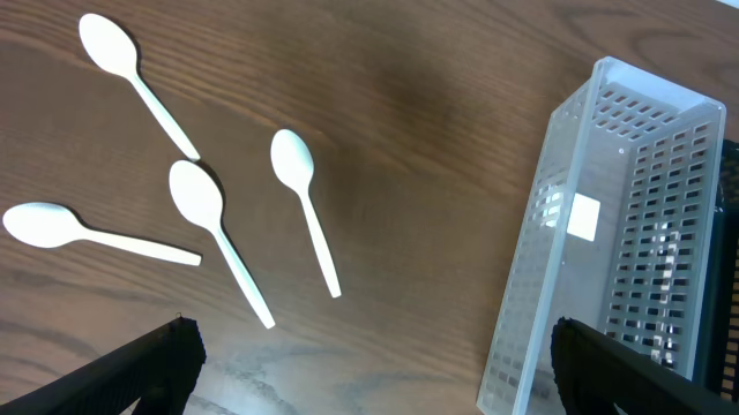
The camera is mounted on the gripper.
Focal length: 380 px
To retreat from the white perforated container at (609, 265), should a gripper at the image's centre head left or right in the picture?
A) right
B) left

B

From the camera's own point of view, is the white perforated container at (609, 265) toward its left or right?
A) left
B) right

B

